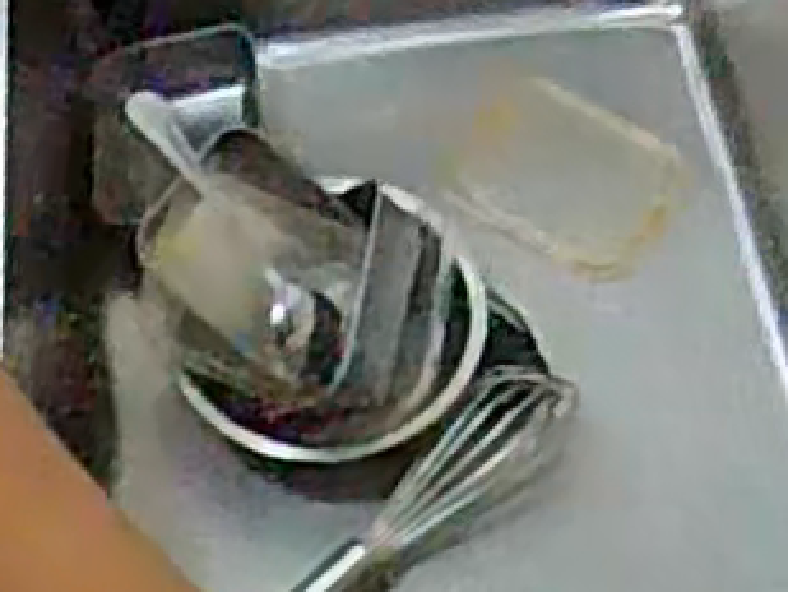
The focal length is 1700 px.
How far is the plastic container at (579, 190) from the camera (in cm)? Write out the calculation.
Edge pixels: (461, 127), (667, 230)
Physical size ≈ 14.5 cm
Size in the image = √((667 - 461)² + (230 - 127)²) = 230 px
Distance = focal length · physical size / size in the image = 1700 · 14.5 / 230 = 107.2 cm
